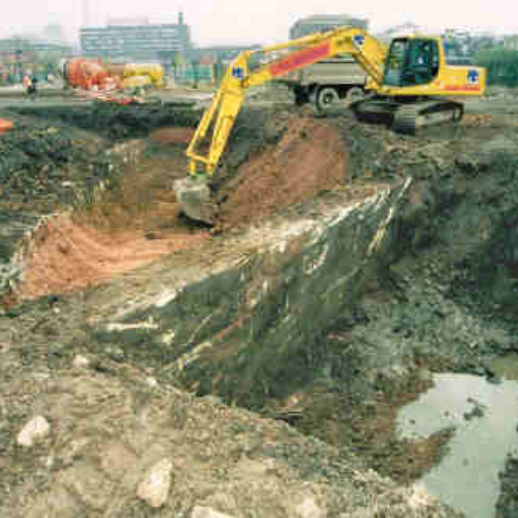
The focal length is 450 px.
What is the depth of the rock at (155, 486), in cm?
285.3
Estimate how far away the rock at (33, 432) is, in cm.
313.9
